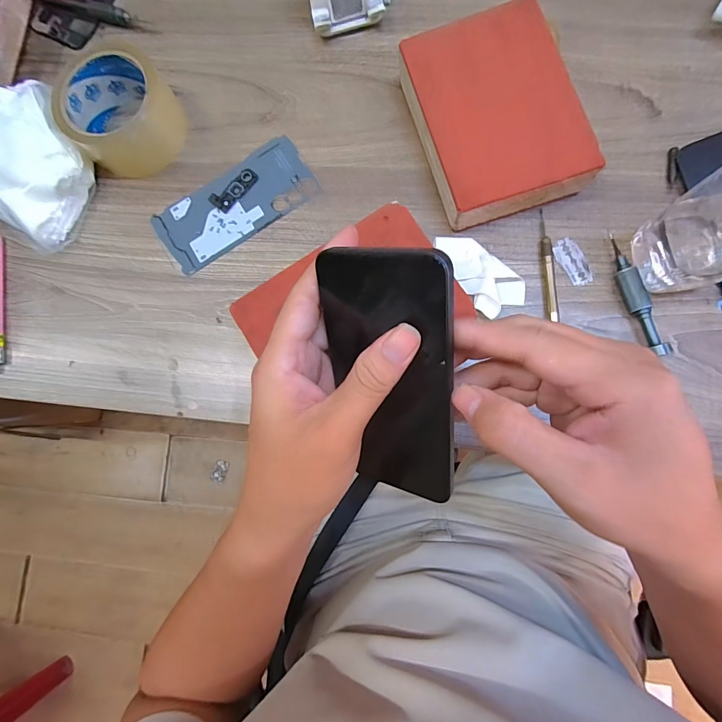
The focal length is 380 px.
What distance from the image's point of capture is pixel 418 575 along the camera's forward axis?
351mm

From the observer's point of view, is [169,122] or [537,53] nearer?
[537,53]

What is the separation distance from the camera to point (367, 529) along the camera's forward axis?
0.44 metres

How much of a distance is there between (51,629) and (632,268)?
1.54 meters

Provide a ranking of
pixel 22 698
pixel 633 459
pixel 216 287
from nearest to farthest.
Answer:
pixel 633 459
pixel 216 287
pixel 22 698

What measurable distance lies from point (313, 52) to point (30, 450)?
4.410 ft

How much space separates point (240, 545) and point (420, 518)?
0.28 metres

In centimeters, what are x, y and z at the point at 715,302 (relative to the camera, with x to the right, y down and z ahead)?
(28.1, -4.7, 30.0)

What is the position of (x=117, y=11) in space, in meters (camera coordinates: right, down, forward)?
(-0.243, -0.349, 0.377)

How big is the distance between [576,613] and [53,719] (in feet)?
4.92

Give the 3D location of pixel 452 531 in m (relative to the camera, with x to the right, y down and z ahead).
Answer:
(0.102, 0.190, 0.421)

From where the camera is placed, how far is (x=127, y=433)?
3.650ft

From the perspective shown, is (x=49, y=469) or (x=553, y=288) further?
(x=49, y=469)

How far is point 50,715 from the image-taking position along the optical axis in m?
1.05

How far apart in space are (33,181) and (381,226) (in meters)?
0.32

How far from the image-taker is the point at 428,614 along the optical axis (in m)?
0.32

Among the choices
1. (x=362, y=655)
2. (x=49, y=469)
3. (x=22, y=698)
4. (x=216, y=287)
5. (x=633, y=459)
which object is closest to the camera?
(x=633, y=459)

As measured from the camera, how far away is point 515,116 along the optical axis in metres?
0.30

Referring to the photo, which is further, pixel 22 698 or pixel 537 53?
pixel 22 698

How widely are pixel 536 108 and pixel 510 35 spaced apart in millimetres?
68

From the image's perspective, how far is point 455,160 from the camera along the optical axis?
0.978 feet

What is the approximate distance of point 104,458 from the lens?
43.57 inches

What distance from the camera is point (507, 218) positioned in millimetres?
327
